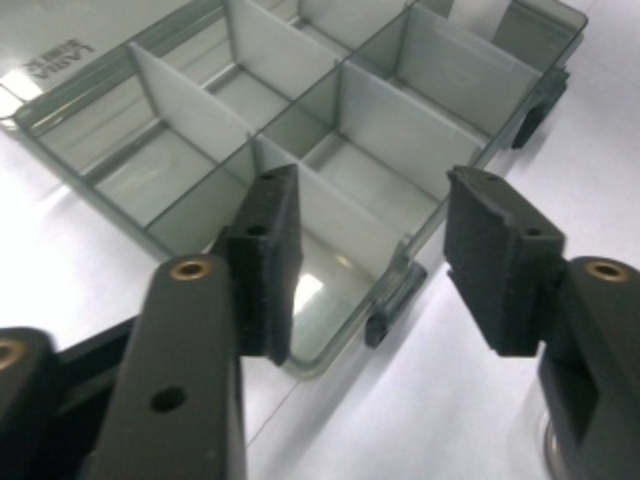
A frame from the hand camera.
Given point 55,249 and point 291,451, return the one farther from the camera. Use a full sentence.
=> Between point 55,249 and point 291,451, the greater distance from the camera belongs to point 55,249.
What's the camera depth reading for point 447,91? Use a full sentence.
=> In this image, the depth of point 447,91 is roughly 20.2 centimeters.
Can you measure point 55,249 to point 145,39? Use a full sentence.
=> The distance from point 55,249 to point 145,39 is 8.7 centimeters.
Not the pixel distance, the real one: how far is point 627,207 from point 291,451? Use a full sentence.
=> A straight line from point 627,207 to point 291,451 would be 18.2 centimeters long.
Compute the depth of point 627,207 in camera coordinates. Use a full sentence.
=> In this image, the depth of point 627,207 is roughly 19.3 centimeters.
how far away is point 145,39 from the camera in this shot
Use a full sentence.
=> The distance from the camera to point 145,39 comes out to 17.0 centimeters.
